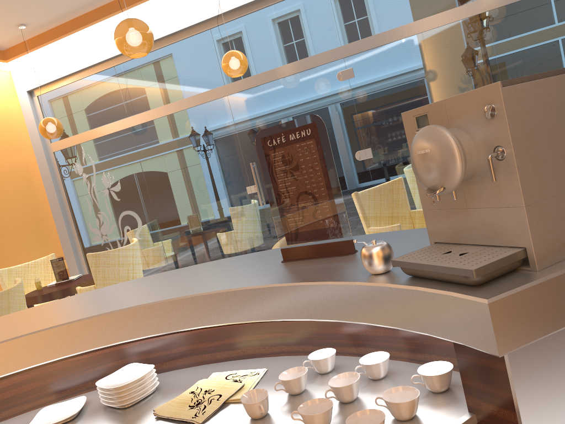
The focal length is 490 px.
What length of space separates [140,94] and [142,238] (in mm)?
2126

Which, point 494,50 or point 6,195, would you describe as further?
point 6,195

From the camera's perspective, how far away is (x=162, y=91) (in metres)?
6.90

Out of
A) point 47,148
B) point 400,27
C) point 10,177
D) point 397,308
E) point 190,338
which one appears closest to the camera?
point 397,308

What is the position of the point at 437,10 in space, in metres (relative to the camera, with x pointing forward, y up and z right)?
(5.52, 2.27, 1.75)

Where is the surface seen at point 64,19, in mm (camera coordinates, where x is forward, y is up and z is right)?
(6537, 2569, -2908)

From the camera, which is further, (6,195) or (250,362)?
(6,195)

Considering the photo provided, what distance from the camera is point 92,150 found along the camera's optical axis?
7493 millimetres

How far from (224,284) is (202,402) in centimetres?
32

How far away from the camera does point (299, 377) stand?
48.3 inches

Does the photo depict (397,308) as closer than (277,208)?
Yes

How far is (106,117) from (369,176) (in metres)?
4.01

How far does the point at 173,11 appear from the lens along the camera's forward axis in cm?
654

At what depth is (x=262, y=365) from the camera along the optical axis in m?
1.49

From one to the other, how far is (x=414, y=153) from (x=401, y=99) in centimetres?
513

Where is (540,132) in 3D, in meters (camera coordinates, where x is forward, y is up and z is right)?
(0.87, 0.14, 0.46)

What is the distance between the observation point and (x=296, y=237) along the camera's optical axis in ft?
4.96

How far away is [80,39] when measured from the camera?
23.2ft

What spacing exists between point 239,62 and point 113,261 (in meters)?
2.51

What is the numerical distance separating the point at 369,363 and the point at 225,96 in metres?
5.75

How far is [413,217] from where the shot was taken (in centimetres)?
479

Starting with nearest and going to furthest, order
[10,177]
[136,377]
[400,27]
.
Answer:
1. [136,377]
2. [400,27]
3. [10,177]

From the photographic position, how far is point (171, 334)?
5.31 ft
